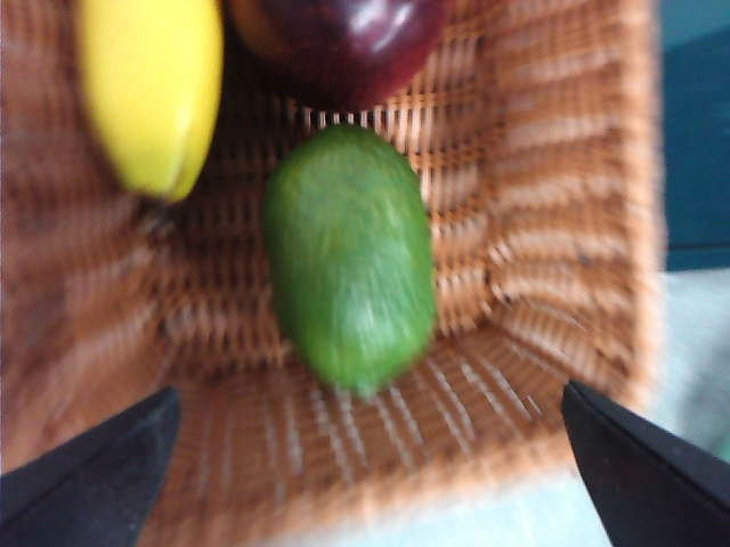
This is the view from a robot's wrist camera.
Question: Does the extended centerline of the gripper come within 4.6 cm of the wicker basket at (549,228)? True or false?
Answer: False.

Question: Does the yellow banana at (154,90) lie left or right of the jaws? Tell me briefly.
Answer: Left, I think.

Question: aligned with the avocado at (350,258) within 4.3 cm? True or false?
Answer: True.

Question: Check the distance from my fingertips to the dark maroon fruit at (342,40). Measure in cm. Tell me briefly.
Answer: About 9.9 cm.

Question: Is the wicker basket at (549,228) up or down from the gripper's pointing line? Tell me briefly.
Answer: Move up.

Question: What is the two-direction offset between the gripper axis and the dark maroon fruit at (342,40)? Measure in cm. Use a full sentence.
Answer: Move the gripper 1.0 cm to the left and 8.1 cm up.

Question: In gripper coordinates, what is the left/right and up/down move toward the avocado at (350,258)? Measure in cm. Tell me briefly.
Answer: Shift 0.8 cm to the left and 2.1 cm up.

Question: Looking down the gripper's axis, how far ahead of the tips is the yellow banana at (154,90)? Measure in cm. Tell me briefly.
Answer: That'd be 5.4 cm.

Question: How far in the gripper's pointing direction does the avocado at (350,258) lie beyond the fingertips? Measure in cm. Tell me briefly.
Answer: Approx. 4.2 cm.

